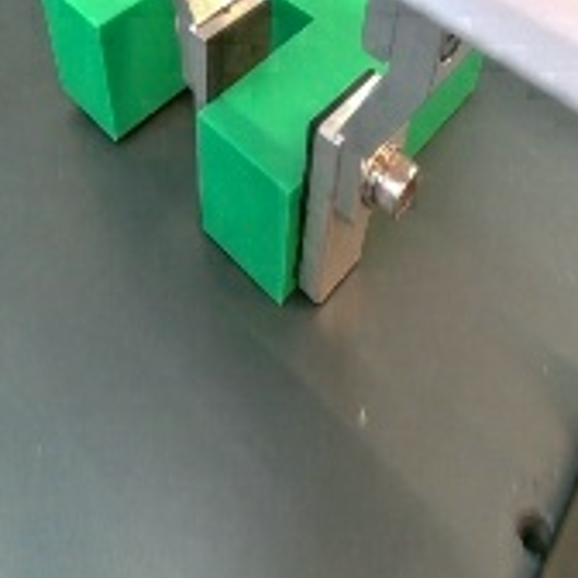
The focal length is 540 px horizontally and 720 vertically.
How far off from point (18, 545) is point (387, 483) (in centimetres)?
7.9

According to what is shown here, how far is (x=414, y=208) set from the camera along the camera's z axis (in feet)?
0.535

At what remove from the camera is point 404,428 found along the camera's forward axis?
12.6 centimetres

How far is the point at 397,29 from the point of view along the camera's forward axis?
0.326 feet

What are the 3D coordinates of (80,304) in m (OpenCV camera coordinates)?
(-0.055, 0.003, 0.138)

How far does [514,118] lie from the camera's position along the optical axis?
0.187m

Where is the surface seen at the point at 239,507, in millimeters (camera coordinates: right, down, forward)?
(-11, 35, 114)

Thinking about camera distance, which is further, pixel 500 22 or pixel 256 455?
pixel 256 455

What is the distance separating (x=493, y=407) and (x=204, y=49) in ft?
0.319

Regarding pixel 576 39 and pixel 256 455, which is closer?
pixel 576 39

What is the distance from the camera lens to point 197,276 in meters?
0.145

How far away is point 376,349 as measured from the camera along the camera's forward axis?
137 mm

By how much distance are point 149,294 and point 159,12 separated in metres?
0.077

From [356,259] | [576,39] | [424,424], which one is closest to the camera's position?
[576,39]

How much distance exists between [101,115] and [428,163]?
10.4cm

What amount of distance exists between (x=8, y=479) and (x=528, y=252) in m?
0.141

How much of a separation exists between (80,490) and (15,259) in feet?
0.195

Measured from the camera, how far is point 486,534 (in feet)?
0.376

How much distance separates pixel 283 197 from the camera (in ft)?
0.427

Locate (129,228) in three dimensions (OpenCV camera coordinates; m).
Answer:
(-0.046, -0.013, 0.153)

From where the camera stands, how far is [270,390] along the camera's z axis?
0.423 ft

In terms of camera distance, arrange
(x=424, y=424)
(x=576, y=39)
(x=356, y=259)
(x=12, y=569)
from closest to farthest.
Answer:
(x=576, y=39)
(x=12, y=569)
(x=424, y=424)
(x=356, y=259)

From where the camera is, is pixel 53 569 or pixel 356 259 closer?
pixel 53 569
